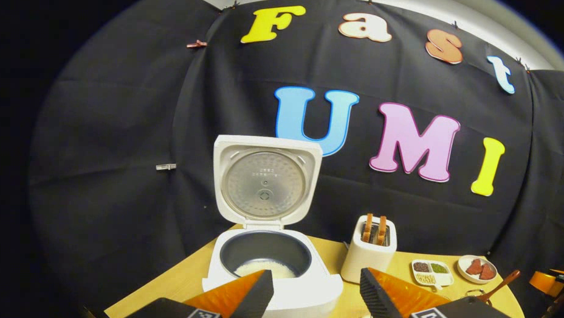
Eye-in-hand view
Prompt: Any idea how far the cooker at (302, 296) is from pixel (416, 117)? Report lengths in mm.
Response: 742 mm.

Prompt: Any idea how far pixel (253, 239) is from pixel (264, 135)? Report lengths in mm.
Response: 483 mm.

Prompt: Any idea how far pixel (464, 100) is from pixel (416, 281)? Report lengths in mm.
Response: 811 mm.

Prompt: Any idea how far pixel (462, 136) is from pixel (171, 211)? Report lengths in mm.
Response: 1391 mm.

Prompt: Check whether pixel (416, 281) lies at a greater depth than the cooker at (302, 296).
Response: Yes.

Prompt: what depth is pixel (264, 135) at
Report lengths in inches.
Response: 31.4 in.

